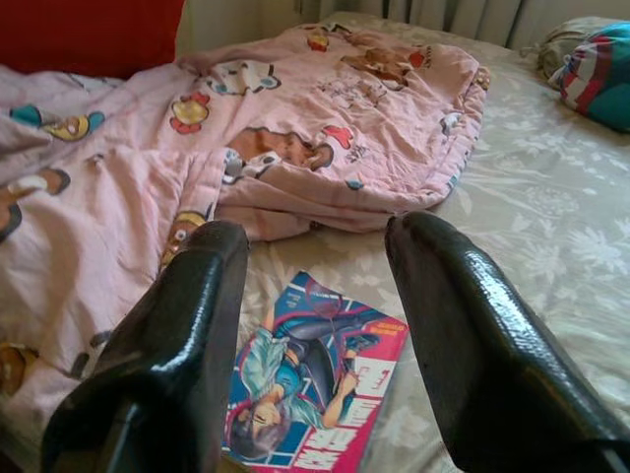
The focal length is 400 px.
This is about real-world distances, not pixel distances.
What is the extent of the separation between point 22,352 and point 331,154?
48.3 centimetres

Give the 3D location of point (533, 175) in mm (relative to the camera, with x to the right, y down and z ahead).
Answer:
(415, -109, 732)

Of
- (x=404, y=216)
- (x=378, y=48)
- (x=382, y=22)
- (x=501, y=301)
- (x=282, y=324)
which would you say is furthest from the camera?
(x=382, y=22)

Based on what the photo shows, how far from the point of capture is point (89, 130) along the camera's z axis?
61.0 cm

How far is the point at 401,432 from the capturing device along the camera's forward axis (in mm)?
367

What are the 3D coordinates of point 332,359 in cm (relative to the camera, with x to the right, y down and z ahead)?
(2.1, 12.9, 40.6)

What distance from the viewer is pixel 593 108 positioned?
907 millimetres

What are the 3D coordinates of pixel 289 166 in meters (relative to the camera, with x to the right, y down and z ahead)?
(-0.030, -0.090, 0.520)

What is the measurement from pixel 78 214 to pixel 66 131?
0.745 ft

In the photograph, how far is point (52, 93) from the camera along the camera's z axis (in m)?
0.627

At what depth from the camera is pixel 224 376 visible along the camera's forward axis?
0.248 ft

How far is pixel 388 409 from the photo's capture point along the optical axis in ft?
1.250

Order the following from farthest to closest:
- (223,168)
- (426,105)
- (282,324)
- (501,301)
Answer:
(426,105), (223,168), (282,324), (501,301)

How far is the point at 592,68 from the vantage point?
34.83 inches

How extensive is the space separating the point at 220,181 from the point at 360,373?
29.8 cm

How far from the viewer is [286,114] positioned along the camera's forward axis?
0.769m

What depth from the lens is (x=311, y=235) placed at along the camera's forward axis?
551 millimetres

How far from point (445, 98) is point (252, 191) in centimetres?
59.9

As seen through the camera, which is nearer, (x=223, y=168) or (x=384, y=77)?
(x=223, y=168)

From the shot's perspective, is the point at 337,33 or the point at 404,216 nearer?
the point at 404,216

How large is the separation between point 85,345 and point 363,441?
0.888 ft

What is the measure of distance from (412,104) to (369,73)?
172mm

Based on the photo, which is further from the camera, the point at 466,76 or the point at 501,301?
the point at 466,76
